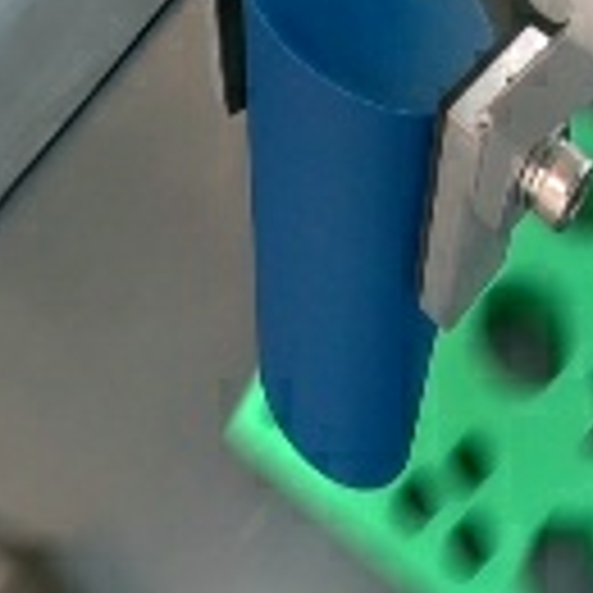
Question: At what distance from the camera does the spot at [362, 280] appear? Report lengths in centimeters. Digits only.
Answer: 14.1

Question: Tell me by how much the spot at [248, 435] is farther from the camera than the spot at [513, 111]. Report lengths in centimeters. Digits only.
Answer: 29.4

Question: I'm wondering how far the spot at [34, 376] is from the spot at [467, 412]. Report lengths in centimeters. Digits only.
Answer: 29.1

